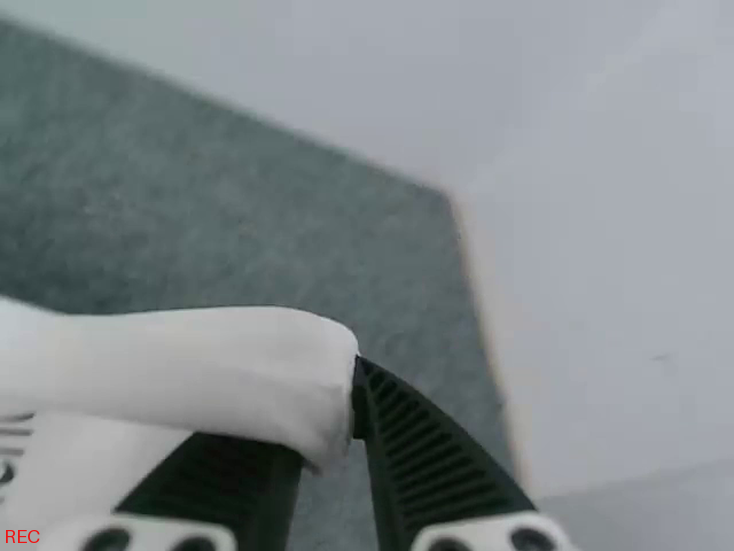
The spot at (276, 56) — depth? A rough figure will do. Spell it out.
fifty-three centimetres
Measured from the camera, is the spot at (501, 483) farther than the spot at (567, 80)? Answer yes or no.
no
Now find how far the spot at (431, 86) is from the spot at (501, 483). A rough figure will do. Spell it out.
fifty-four centimetres
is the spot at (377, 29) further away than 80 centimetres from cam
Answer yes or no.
no
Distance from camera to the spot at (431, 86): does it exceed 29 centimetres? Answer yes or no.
yes
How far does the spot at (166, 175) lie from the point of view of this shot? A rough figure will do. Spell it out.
forty-seven centimetres
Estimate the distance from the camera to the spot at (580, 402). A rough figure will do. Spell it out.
fifty-three centimetres
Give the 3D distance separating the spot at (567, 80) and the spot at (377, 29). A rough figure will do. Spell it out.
twenty-two centimetres
